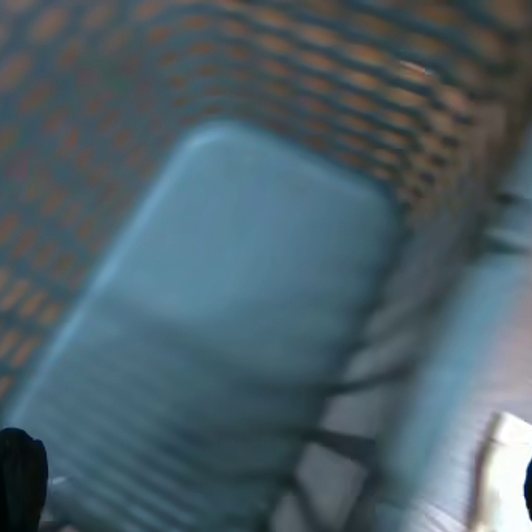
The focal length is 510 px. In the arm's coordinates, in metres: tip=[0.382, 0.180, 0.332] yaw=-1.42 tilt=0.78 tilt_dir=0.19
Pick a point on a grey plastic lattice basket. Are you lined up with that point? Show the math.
Grey plastic lattice basket: pixel (163, 216)
Going straight down, the gripper lands at: (288, 452)
Error right in the image ≈ -0.113 m
Error up in the image ≈ 0.198 m
Image right, in the arm's axes = (cos(yaw), sin(yaw)) = (cos(-1.42), sin(-1.42)) = (0.150, -0.989)
Image up, in the arm's axes = (-sin(yaw), cos(yaw)) = (0.989, 0.150)
Move = error right × image right + error up × image up = -0.113 × (0.150, -0.989) + 0.198 × (0.989, 0.150) = (0.179, 0.141) m
New position = tip + move = (0.382, 0.180) + (0.179, 0.141) = (0.561, 0.321) m
Distance to move = √(0.179² + 0.141²) = 0.228 m
Lined up (within 0.02 m)? 0.228 ≥ 0.02, so no
